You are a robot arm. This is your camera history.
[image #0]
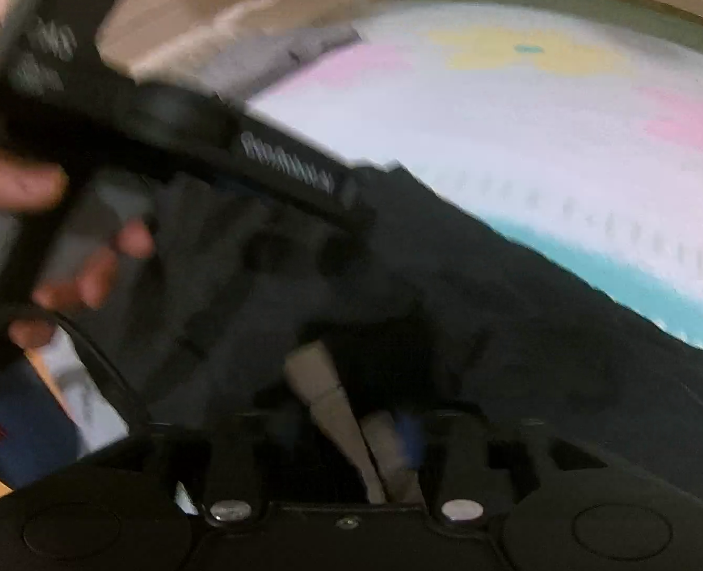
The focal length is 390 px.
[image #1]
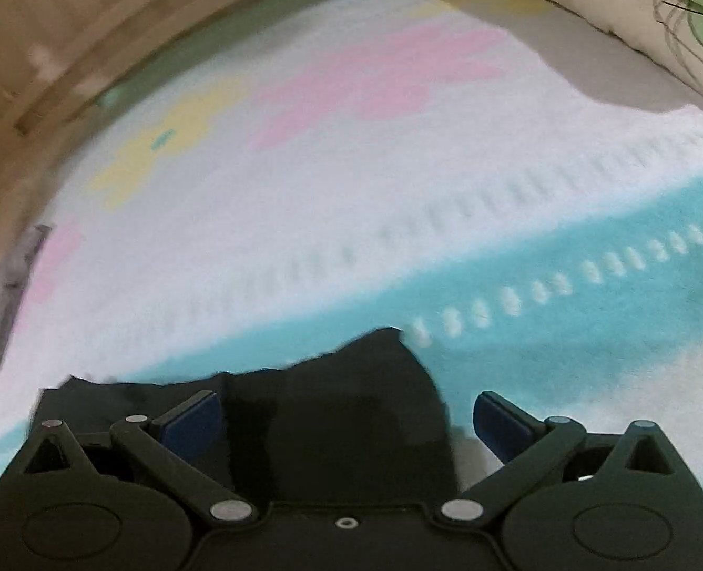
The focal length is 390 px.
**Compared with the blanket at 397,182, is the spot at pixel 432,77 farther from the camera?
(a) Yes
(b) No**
(a)

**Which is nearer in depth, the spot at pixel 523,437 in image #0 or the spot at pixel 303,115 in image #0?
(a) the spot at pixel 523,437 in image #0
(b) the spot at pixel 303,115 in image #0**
(a)

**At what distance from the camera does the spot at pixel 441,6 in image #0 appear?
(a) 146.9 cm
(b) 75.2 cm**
(b)

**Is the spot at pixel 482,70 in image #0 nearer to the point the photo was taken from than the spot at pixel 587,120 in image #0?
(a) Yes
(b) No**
(b)

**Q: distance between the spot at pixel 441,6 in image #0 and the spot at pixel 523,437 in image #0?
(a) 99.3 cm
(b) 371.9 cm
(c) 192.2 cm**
(a)

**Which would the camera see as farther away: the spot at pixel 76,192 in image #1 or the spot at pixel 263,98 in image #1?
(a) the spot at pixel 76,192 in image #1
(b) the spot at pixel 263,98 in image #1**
(a)

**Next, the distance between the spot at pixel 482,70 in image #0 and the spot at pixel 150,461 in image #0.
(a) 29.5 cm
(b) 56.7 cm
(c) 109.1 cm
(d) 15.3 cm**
(b)

